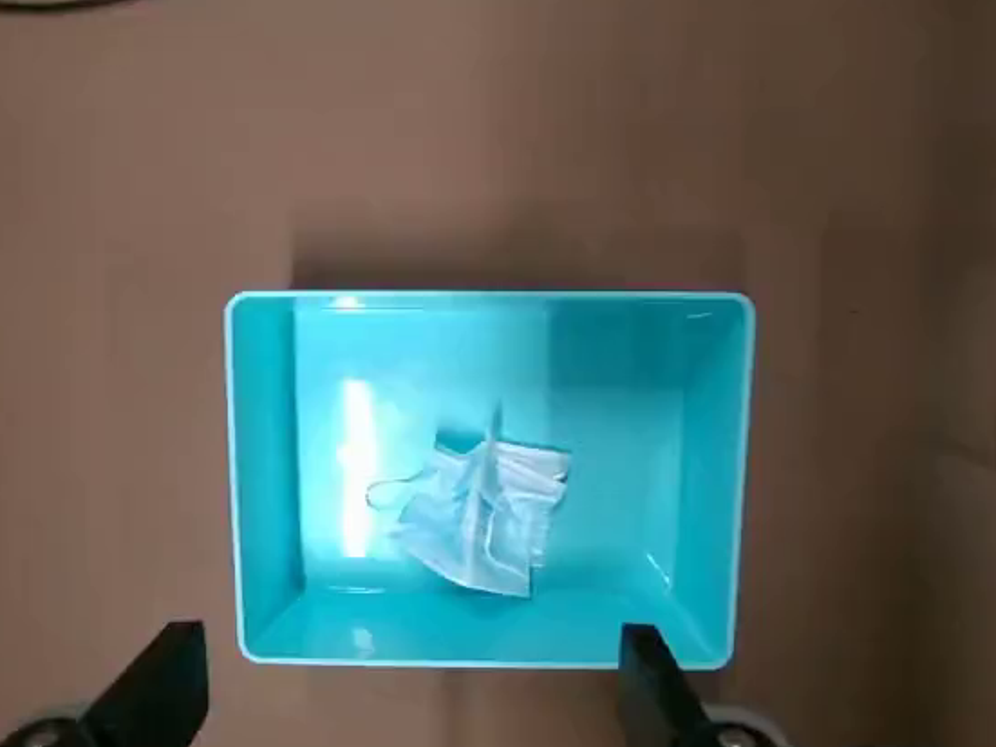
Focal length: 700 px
**Question:** left or right of the jaws: the small bunched blue fabric mask seen at (479, 516)
Reply in plain English.
**Answer:** Easy: right.

**Question:** Along the tool's pointing axis, how far past the tip is the small bunched blue fabric mask seen at (479, 516)? No need to be exact. Reply in plain English.
**Answer:** 33 cm or so.

